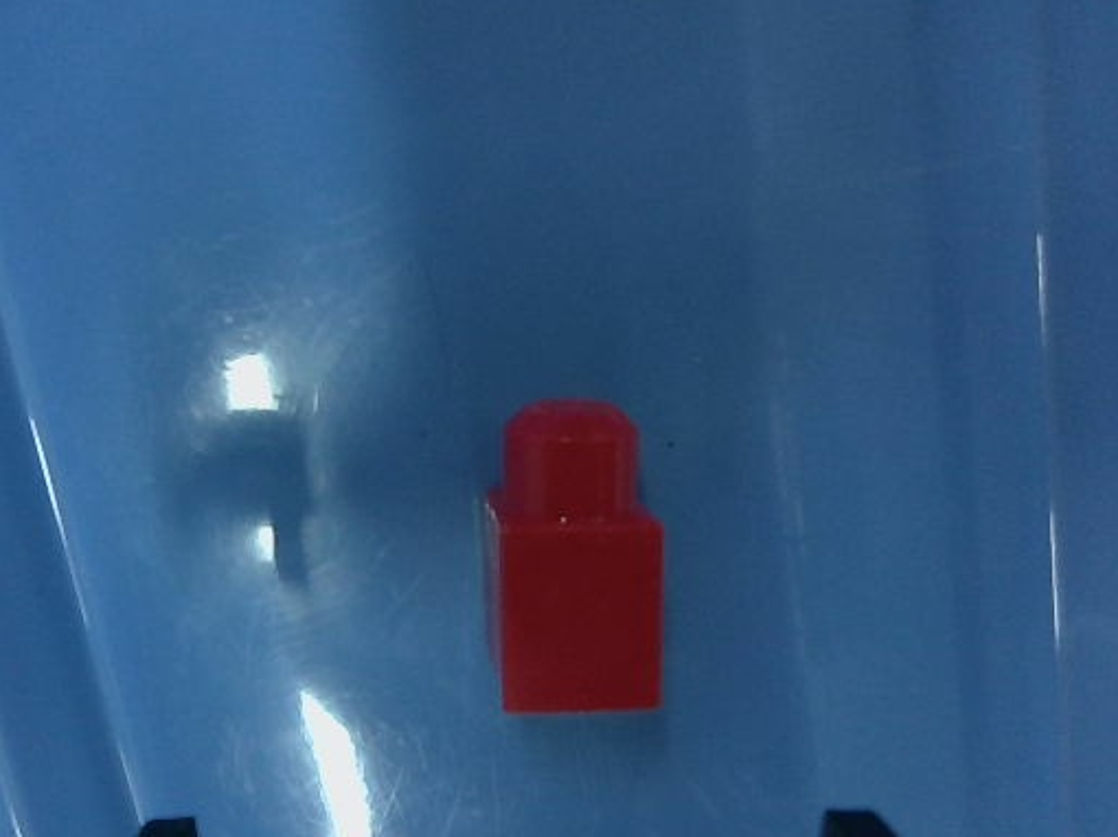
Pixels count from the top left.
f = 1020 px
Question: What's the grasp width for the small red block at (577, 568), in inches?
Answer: 1.3 in

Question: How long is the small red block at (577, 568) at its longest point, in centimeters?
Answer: 6.1 cm

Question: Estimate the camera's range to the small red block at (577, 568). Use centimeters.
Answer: 19.3 cm

